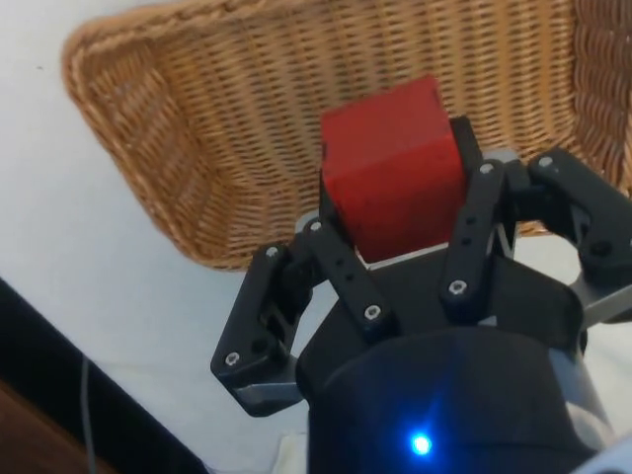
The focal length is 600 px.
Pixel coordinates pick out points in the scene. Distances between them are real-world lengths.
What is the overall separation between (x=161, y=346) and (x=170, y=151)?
0.917 ft

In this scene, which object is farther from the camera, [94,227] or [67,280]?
[67,280]

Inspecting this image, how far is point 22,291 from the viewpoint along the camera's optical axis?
1.835ft

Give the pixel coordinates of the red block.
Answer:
[395,168]

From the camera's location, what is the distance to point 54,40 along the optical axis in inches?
14.84

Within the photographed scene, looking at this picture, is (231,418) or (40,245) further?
(231,418)

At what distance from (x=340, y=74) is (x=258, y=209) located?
0.12 meters

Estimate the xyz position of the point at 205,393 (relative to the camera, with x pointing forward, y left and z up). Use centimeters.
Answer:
(66.4, 12.4, -16.0)

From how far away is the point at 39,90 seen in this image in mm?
403

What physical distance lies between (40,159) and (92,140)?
0.05 meters

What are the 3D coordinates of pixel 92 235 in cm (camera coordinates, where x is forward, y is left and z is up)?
(49.8, 18.6, 1.0)

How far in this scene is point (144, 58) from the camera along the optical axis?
1.165ft

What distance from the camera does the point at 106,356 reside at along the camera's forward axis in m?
0.63

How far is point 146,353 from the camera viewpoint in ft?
2.02

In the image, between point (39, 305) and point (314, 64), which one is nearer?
point (314, 64)

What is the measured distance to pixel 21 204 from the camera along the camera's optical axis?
480 millimetres

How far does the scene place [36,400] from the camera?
81.6 centimetres

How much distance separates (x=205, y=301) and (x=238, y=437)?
0.851 feet
